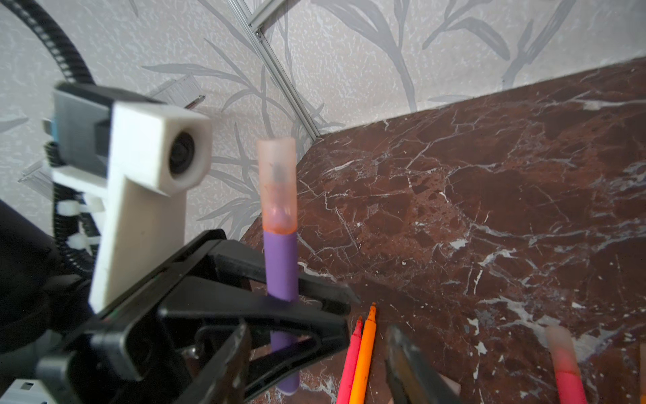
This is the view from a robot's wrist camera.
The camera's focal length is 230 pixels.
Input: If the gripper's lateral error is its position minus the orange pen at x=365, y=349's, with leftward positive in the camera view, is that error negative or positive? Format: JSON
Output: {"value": "positive"}
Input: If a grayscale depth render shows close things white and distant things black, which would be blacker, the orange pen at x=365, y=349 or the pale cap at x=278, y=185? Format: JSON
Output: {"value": "the orange pen"}
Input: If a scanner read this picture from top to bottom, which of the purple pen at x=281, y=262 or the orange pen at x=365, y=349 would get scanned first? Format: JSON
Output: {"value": "the purple pen"}
